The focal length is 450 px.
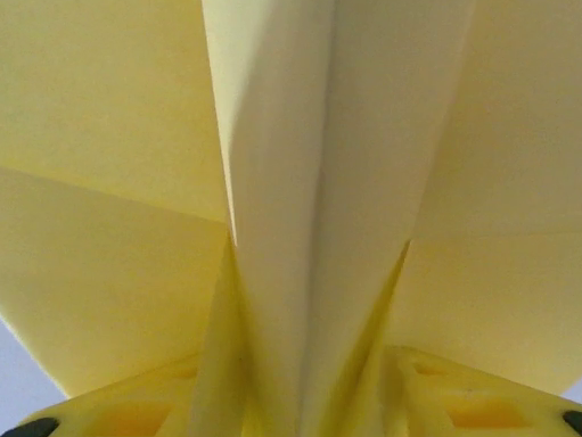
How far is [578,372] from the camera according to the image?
0.096 meters

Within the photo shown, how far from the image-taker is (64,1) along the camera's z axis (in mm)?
81

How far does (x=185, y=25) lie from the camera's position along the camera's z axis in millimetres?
81

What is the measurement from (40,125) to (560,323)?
115 mm

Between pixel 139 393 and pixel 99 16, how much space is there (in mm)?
67

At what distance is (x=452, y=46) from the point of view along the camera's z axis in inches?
3.26

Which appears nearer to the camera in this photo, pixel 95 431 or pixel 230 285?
pixel 95 431

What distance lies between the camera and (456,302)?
0.307ft

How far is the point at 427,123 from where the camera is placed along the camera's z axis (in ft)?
0.281

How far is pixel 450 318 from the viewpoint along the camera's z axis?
93 millimetres

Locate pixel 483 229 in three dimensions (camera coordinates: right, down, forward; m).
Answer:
(0.040, 0.002, 0.093)

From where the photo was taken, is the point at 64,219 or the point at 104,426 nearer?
the point at 104,426

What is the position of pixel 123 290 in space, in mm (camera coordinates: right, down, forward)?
(-35, 15, 94)

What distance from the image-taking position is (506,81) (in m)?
0.085

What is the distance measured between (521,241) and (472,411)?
1.55 inches

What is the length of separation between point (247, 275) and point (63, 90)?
5.1 centimetres

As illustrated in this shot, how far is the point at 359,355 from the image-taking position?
0.091 metres

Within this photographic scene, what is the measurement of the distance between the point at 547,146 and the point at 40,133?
10.2 cm

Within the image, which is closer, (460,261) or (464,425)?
(464,425)

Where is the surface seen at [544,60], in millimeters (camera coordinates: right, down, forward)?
(49, -31, 84)
